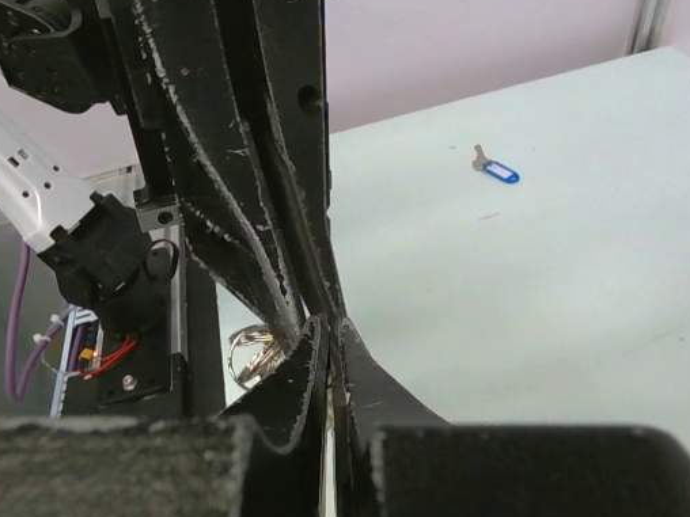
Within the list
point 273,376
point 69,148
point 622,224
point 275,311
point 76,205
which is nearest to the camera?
point 273,376

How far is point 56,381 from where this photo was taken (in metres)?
0.527

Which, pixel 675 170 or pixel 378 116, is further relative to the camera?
pixel 378 116

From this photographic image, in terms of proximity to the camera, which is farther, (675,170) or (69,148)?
(69,148)

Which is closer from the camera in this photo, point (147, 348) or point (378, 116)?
point (147, 348)

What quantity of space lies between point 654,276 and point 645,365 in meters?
0.104

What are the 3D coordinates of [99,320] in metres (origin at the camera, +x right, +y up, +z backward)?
(-0.248, -0.063, -0.530)

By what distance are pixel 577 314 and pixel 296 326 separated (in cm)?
40.6

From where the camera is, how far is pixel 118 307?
0.506 meters

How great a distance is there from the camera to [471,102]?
76.7cm

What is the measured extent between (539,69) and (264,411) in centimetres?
87.3

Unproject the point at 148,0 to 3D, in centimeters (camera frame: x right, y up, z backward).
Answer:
(-5.2, 6.9, -14.1)

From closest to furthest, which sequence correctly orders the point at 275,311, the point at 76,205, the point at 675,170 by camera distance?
the point at 275,311 < the point at 76,205 < the point at 675,170

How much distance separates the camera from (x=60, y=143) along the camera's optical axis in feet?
2.437

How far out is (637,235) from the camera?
21.62 inches

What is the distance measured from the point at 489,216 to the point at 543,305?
135 mm

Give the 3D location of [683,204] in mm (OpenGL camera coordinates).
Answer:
(360, 58, -568)

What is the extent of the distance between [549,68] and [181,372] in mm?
705

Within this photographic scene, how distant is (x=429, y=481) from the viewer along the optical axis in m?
0.032

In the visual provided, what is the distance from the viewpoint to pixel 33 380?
53.6 centimetres

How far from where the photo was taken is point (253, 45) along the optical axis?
160mm

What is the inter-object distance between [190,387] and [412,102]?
0.542 metres

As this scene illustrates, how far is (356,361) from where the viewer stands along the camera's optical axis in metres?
0.106
